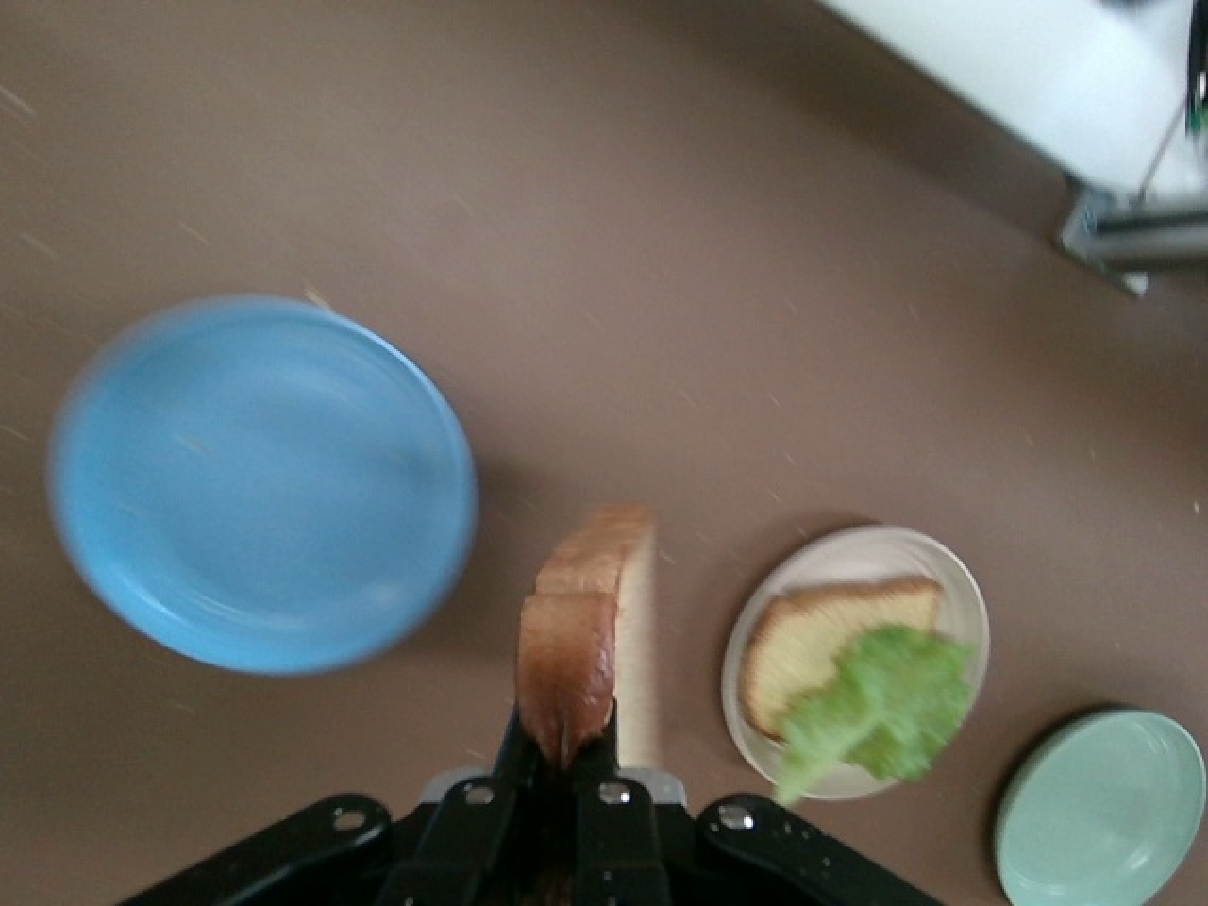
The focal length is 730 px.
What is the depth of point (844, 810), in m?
0.560
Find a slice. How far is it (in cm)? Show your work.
Pixel: (799, 637)
Opposite edges: (740, 696), (904, 578)
Size in the image = √((904 - 740)² + (696 - 578)²) = 202 px
True size ≈ 14.1 cm
Depth = focal length × true size / size in the image = 730 × 14.1 / 202 = 51.0 cm
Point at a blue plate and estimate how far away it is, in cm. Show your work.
Pixel: (267, 499)
Opposite edges: (160, 640), (366, 331)
Size in the image = √((366 - 160)² + (640 - 331)²) = 371 px
True size ≈ 19.7 cm
Depth = focal length × true size / size in the image = 730 × 19.7 / 371 = 38.8 cm
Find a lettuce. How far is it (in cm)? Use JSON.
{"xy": [891, 708], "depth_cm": 49.1}
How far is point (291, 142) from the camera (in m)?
0.371
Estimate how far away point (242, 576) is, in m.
0.403
